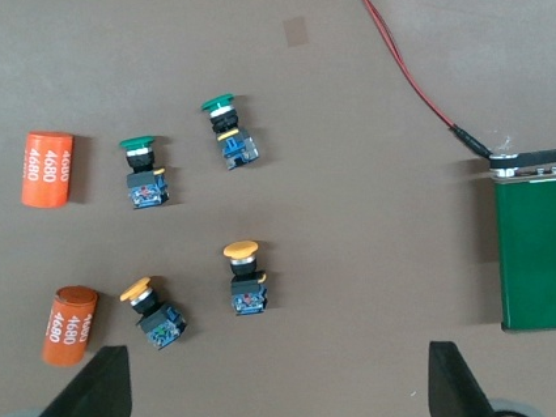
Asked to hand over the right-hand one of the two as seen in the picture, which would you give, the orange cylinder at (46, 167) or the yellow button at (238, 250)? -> The yellow button.
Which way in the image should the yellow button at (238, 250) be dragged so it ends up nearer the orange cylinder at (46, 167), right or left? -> Left.
